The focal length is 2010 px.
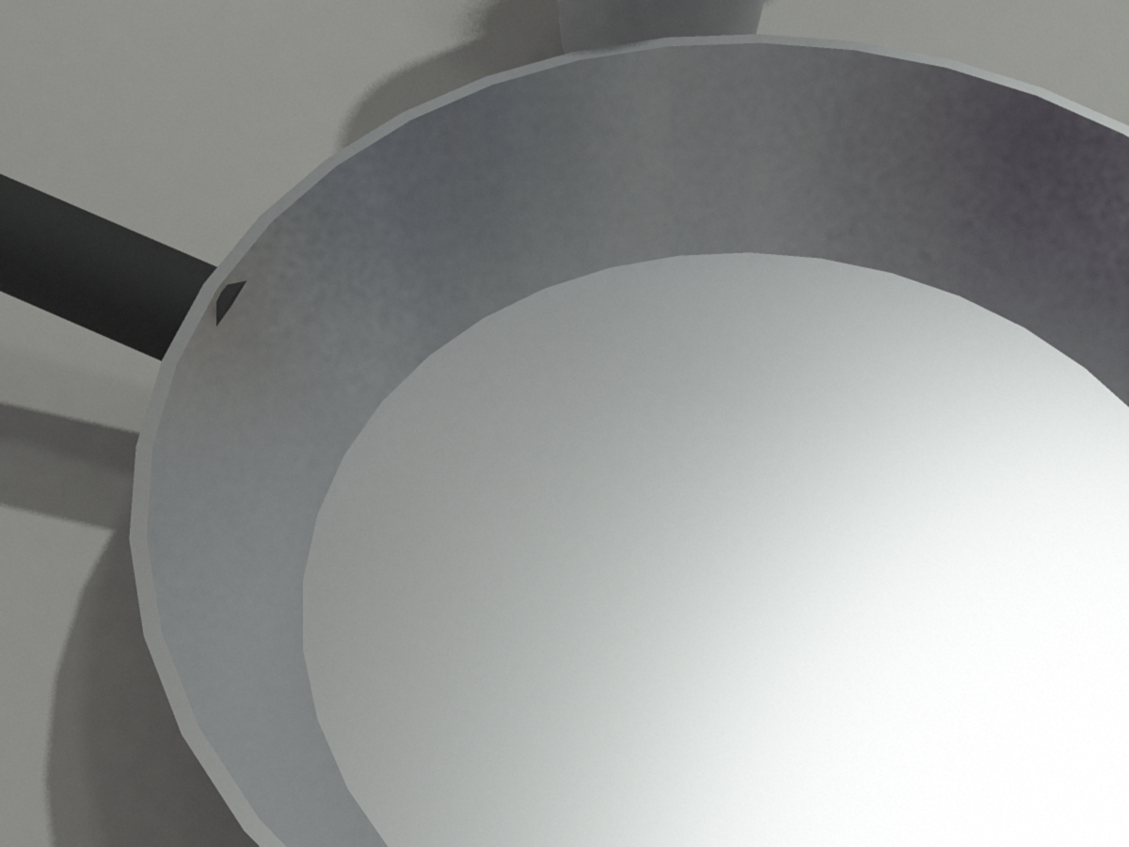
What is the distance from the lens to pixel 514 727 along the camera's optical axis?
1.235 feet

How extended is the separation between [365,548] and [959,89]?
0.535 ft

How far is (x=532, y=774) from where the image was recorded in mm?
370

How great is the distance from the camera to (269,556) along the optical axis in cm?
38.9

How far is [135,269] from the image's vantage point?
39.1 centimetres

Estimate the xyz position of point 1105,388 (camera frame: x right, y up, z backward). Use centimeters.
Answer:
(11.7, 0.8, -43.3)

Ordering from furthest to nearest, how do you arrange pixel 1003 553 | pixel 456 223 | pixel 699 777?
pixel 456 223
pixel 1003 553
pixel 699 777

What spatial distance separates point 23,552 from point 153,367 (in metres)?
0.05

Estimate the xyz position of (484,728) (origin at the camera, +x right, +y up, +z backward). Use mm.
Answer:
(-15, -57, -376)

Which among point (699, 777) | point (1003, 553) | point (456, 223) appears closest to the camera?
point (699, 777)

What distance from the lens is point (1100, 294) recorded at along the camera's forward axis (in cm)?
43.2

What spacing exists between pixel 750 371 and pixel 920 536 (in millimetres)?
54

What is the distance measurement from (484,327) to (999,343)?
0.371 feet

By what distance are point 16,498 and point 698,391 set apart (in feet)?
0.47

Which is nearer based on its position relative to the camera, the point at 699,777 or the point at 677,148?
the point at 699,777

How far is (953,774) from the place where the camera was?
1.220ft

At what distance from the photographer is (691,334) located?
0.44 m

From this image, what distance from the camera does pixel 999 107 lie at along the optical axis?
435mm

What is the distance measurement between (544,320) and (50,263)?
0.11m

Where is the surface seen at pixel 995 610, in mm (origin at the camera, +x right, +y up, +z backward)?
(85, -37, -396)

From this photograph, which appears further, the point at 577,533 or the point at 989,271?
the point at 989,271

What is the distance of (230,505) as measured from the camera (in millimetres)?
382
